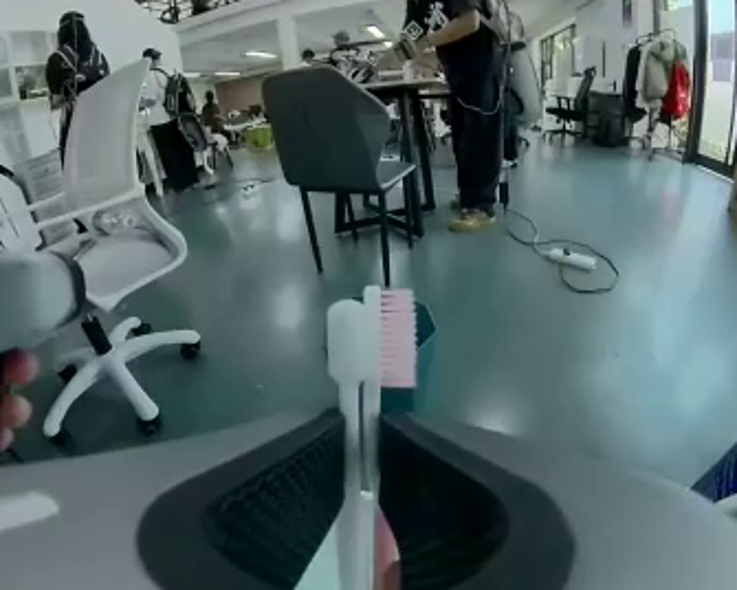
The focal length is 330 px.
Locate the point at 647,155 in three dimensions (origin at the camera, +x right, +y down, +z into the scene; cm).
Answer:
(346.3, -159.7, 310.4)

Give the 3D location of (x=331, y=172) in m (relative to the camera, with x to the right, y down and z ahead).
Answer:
(-0.121, -0.391, 1.007)

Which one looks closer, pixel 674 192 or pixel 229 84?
pixel 674 192

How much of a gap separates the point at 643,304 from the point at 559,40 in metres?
6.232

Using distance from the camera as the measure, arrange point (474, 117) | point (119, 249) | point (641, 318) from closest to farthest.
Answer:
point (119, 249) < point (641, 318) < point (474, 117)

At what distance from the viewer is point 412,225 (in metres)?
1.511

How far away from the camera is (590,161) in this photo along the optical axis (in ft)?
9.329

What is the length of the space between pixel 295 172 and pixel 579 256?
1.186 m

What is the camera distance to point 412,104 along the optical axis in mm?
1378

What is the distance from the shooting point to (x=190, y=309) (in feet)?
3.983

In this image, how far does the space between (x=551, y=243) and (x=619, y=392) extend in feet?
2.948

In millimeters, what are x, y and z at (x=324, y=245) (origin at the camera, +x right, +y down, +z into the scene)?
(-221, -246, 1629)

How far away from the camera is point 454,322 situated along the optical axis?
40.70 inches

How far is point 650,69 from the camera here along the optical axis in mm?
2339

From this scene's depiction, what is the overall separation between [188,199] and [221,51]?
14.521 feet

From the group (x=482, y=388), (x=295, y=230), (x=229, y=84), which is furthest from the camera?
(x=229, y=84)

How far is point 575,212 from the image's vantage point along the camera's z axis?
172.1 cm

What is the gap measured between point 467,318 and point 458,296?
0.427 feet

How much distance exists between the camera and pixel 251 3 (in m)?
3.896

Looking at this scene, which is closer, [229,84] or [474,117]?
[474,117]

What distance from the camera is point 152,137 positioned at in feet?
9.424

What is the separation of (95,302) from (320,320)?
676 mm

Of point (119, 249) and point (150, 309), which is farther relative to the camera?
point (150, 309)
